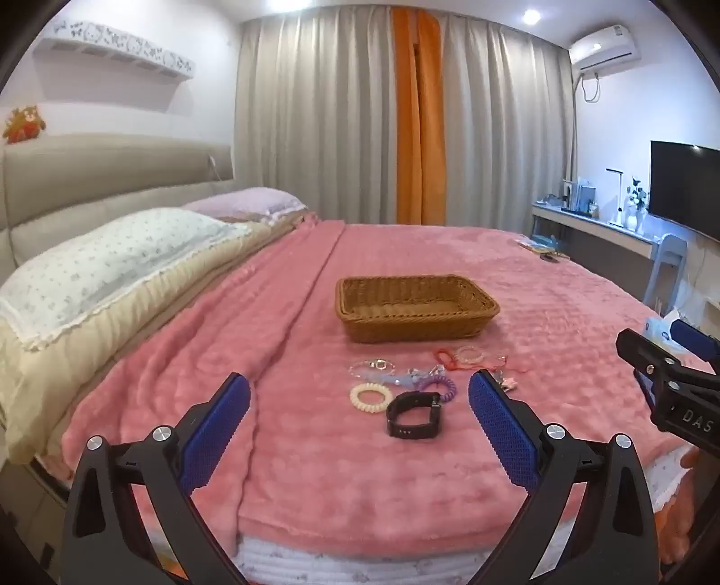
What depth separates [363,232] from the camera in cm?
139.8

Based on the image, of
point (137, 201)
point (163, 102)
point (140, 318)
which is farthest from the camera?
point (163, 102)

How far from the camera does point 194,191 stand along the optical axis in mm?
1234

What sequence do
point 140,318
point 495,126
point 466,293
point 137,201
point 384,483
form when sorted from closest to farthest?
1. point 384,483
2. point 140,318
3. point 466,293
4. point 137,201
5. point 495,126

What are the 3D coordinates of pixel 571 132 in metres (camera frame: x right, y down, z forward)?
(2.025, -1.584, 1.701)

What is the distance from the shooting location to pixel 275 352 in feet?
1.38

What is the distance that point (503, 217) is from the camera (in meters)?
2.14

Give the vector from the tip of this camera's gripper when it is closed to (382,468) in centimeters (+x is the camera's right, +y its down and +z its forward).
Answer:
(2.3, 13.6, 10.9)

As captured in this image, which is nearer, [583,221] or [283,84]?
[583,221]

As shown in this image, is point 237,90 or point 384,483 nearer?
point 384,483

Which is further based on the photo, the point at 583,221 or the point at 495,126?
the point at 495,126

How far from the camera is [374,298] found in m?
0.58

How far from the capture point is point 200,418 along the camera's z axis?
7.1 centimetres

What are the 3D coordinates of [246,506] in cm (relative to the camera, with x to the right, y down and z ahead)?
(-10.5, 19.3, 18.7)

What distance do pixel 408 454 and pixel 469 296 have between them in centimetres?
38.2

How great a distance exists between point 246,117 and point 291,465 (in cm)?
257.4

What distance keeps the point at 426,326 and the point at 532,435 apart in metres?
0.38

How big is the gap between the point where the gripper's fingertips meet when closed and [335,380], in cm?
25.8

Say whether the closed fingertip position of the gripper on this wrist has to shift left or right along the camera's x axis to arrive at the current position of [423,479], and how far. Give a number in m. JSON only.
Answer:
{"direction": "right", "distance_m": 0.062}

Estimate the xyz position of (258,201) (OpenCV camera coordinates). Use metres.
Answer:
(-0.419, -0.396, 1.041)

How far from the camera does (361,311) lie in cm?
55.8

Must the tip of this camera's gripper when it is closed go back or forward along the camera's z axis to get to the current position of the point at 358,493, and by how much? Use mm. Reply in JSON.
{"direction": "forward", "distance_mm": 82}

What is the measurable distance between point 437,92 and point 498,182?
0.94 metres

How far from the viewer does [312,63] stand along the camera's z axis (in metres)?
1.67

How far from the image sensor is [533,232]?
214.1cm

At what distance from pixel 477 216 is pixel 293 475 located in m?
2.40

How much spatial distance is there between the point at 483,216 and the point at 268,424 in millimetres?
2371
